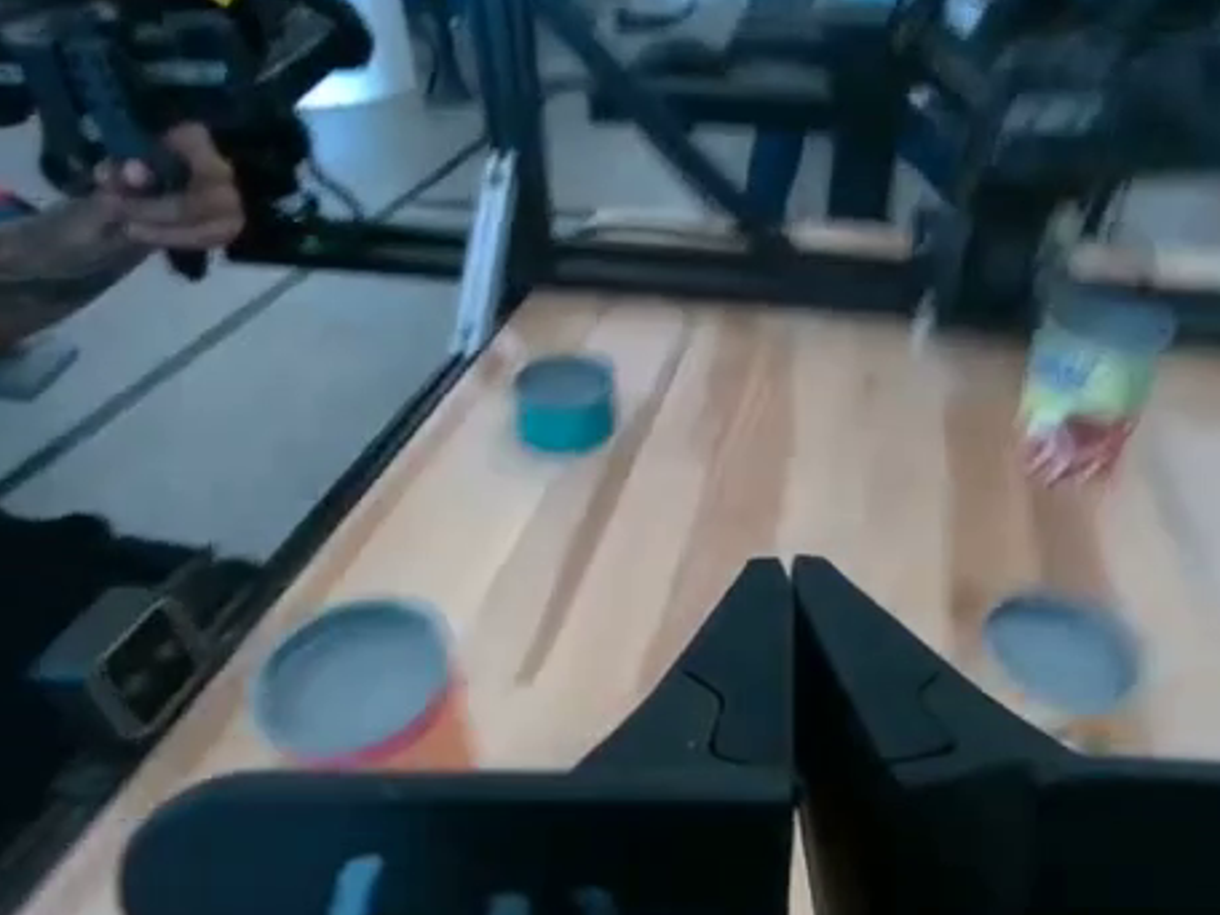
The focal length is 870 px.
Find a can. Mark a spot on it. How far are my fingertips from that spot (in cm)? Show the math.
Where the fingertips would meet: pixel (779, 601), depth ≈ 10.9 cm
Can: pixel (1106, 330), depth ≈ 45.2 cm
Ahead = object depth - fingertip depth = 45.2 - 10.9 = 34.3 cm
Right of the fingertips ≈ 20.4 cm
Down from the fingertips ≈ -8.3 cm
Total distance = √(ahead² + right² + down²) = √(34.3² + 20.4² + (-8.3)²) = 40.8 cm
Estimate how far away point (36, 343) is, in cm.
75.5
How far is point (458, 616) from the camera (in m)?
0.419
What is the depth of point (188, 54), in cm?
55.3
